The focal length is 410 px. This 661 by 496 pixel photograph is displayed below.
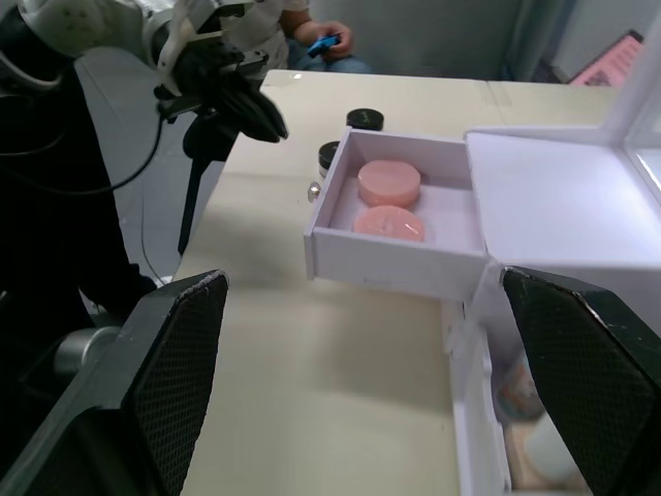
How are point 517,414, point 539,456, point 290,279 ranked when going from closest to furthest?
point 539,456
point 517,414
point 290,279

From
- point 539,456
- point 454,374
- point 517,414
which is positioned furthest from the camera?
point 454,374

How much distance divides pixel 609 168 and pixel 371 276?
20.9 cm

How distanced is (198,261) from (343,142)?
0.602ft

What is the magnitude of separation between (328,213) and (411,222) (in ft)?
0.210

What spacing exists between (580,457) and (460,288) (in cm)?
20.5

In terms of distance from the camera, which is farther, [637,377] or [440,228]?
[440,228]

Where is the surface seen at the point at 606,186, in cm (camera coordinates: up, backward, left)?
(4.2, -29.6, -20.4)

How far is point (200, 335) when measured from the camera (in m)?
0.081

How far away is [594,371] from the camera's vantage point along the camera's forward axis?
0.069 metres

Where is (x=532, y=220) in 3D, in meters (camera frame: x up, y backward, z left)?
(0.015, -0.266, -0.133)

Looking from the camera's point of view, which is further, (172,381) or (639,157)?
(639,157)

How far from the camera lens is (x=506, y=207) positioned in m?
0.277

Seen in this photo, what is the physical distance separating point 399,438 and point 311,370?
82 millimetres

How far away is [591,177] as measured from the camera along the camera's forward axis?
305 millimetres

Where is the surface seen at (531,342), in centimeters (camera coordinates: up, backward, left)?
(-2.2, -9.1, -4.5)

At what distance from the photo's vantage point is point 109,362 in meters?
0.061

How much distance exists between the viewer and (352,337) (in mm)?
342

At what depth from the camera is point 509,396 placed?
258mm

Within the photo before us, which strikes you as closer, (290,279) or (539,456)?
(539,456)

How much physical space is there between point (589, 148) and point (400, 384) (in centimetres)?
25.1

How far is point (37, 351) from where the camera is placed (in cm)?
42.1

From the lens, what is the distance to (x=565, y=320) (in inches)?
3.03
